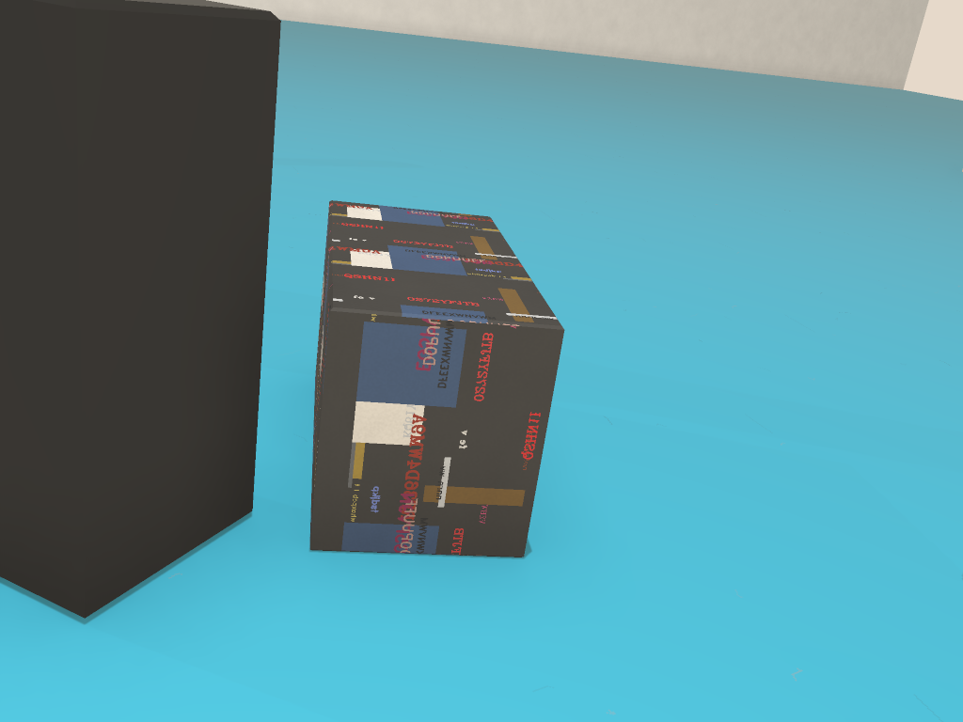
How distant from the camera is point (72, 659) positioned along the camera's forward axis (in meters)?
0.23

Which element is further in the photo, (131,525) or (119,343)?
(131,525)

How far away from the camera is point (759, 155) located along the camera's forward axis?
4.446 feet

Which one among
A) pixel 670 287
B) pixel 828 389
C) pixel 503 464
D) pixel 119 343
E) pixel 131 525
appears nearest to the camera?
pixel 119 343

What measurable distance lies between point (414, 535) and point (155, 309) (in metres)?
0.10

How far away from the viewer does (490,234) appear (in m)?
0.36

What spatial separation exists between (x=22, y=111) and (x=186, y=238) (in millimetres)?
47

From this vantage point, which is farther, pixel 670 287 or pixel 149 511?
pixel 670 287

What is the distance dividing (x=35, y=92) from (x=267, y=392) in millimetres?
198

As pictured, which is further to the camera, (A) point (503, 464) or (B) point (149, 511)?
(A) point (503, 464)

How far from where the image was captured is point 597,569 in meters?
0.29

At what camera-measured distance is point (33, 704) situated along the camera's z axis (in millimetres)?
212

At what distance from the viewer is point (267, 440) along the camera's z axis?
34.4 cm

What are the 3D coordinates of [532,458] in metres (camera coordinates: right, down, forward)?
(0.015, 0.029, 0.281)

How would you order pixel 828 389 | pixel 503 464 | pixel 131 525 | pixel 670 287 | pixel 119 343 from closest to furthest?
pixel 119 343
pixel 131 525
pixel 503 464
pixel 828 389
pixel 670 287

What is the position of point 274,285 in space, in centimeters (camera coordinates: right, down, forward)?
(-11.1, -4.1, 51.0)

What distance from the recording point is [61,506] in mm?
230

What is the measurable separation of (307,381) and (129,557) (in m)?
0.16

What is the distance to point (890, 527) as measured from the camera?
1.139ft

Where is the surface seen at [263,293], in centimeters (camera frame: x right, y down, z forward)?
(-6.2, -1.9, 26.9)

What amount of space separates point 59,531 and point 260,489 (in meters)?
0.09

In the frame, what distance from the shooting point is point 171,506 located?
257 millimetres

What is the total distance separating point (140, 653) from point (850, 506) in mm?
257
